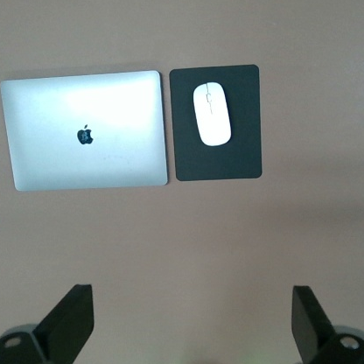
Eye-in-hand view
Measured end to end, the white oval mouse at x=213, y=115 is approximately 4.4 inches.
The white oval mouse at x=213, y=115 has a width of 2.3 inches.
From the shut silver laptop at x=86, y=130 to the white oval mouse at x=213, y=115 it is 9.5 inches.
